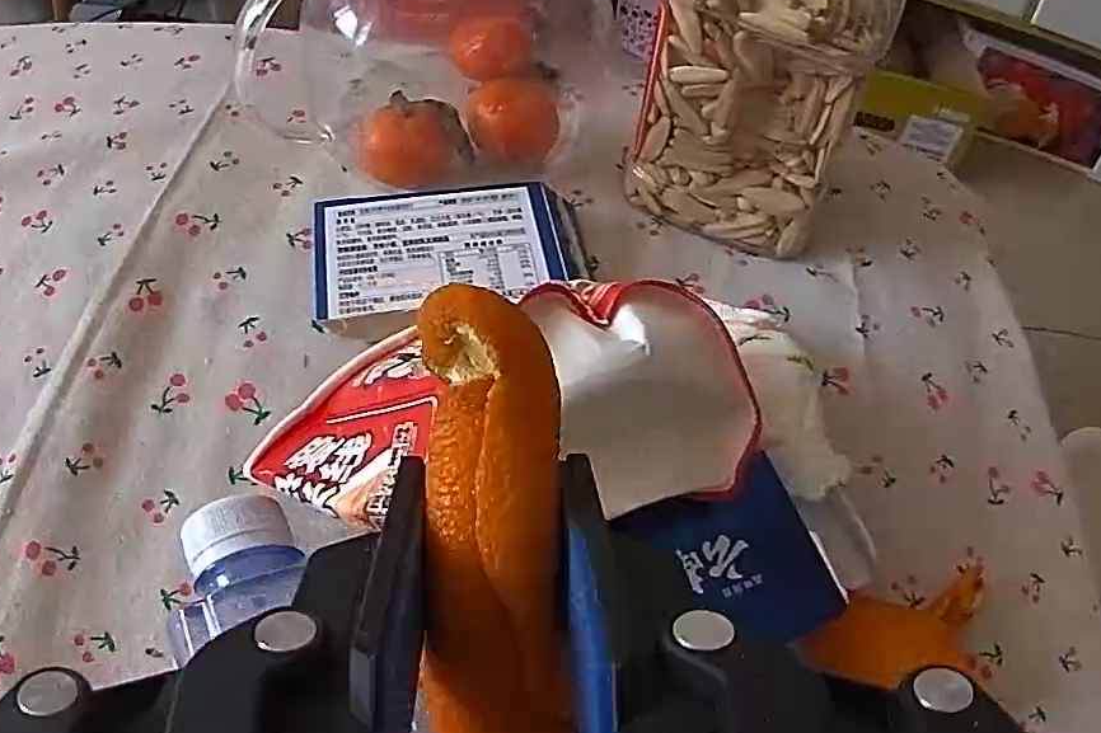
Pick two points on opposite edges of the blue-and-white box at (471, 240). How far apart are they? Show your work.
Actual size ≈ 9.7 cm
Opposite edges: (313, 265), (569, 226)
Apparent size = √((569 - 313)² + (265 - 226)²) = 259 px
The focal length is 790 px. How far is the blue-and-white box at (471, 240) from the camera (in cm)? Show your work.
Distance = focal length · actual size / apparent size = 790 · 9.7 / 259 = 29.6 cm
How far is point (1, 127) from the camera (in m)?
0.350
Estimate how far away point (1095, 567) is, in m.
0.232
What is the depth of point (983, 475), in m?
0.258
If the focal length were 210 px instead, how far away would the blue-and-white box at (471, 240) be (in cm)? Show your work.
Distance = focal length · actual size / apparent size = 210 · 9.7 / 259 = 7.9 cm
